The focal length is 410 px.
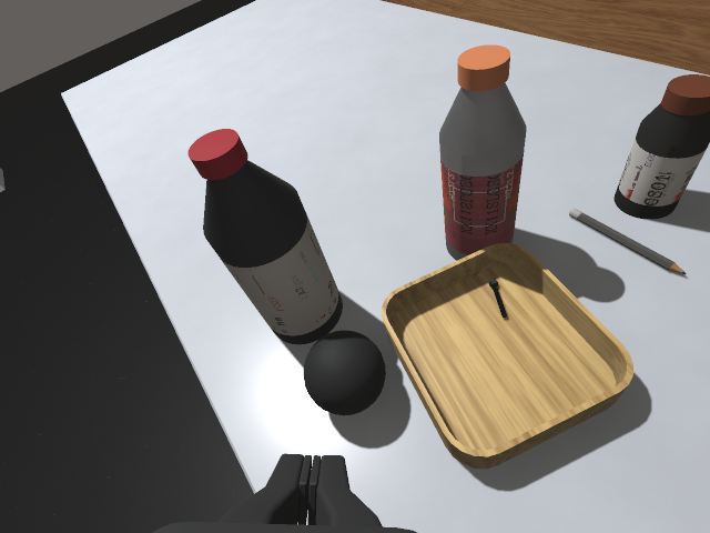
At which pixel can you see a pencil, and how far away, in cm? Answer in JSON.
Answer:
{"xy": [626, 241], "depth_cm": 32.4}

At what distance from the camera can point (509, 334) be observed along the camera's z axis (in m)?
0.299

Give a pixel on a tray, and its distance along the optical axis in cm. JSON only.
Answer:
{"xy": [503, 356], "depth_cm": 28.9}

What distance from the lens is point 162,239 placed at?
46.4 cm

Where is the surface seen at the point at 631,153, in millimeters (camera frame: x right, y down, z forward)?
(219, -89, 321)

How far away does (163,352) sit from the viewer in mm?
1302

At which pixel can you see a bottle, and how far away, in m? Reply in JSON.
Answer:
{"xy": [265, 240], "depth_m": 0.245}

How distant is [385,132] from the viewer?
0.503m

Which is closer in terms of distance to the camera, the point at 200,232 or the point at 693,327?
the point at 693,327

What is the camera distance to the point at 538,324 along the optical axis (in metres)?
0.299

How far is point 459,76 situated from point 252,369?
0.262m

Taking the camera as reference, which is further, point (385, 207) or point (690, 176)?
point (385, 207)

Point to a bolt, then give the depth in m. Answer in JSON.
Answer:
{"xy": [498, 297], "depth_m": 0.315}

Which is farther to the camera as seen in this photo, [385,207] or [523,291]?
[385,207]

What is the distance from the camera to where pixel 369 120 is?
528mm

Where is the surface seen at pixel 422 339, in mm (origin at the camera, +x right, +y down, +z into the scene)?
(52, 56, 312)

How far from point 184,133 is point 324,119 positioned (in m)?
0.225

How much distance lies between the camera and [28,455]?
1171 mm

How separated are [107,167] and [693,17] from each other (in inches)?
31.86

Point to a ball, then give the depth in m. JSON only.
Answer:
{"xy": [344, 372], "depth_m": 0.253}

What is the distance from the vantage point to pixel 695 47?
51.7 centimetres

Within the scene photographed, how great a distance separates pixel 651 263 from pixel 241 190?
0.309 metres
